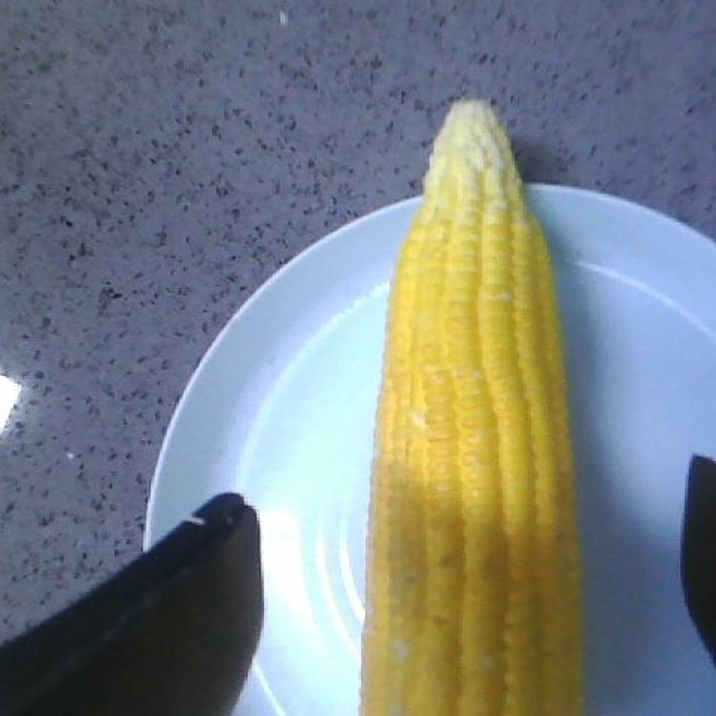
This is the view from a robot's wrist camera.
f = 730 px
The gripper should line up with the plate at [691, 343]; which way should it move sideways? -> Right
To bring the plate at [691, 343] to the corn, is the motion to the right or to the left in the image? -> Left
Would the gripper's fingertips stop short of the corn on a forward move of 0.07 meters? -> No
